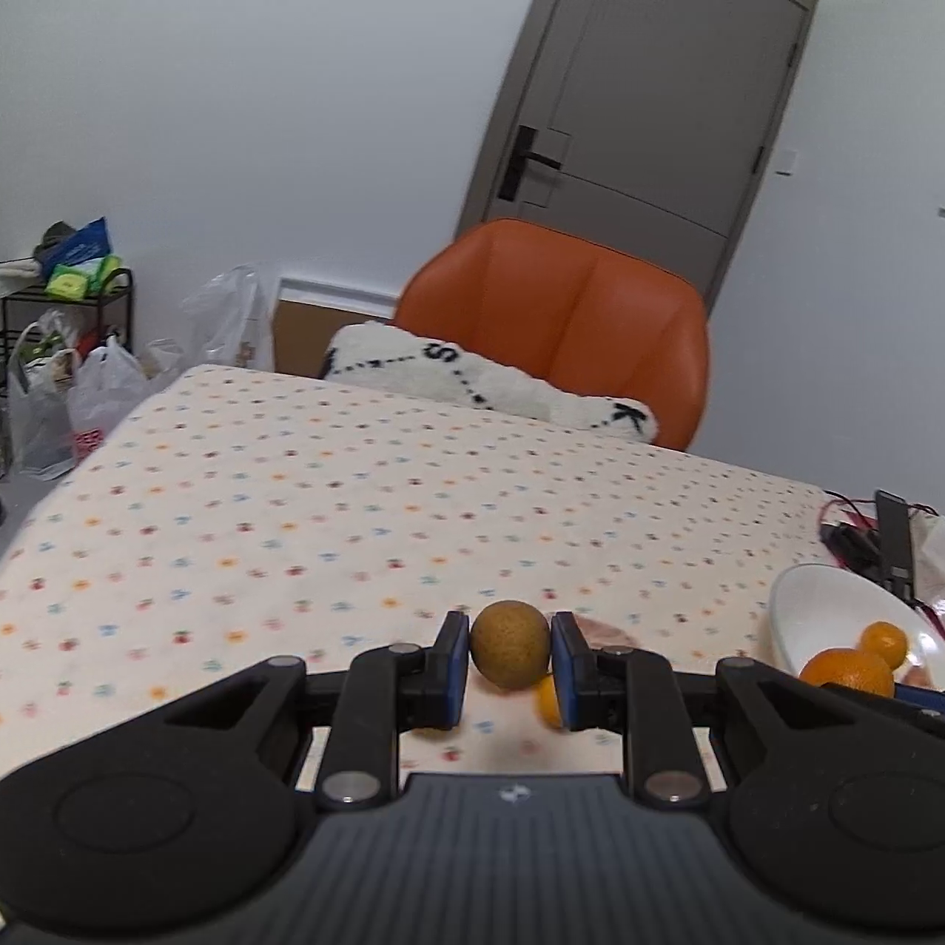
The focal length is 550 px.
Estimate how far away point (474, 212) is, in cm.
146.6
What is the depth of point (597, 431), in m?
0.731
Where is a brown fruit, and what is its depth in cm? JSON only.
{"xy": [508, 636], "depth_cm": 14.3}
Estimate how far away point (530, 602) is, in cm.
30.6
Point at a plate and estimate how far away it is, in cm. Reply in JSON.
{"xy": [821, 606], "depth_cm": 34.9}
